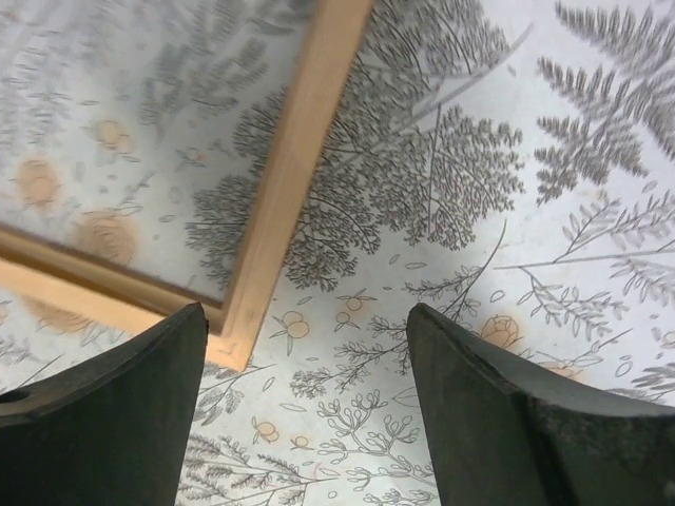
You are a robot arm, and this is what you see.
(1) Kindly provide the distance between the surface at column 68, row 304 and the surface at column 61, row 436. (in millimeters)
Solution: 158 millimeters.
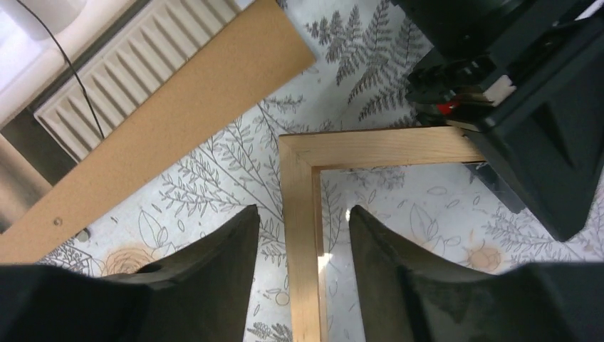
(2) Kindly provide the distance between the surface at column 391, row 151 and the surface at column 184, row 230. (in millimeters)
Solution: 136 millimeters.
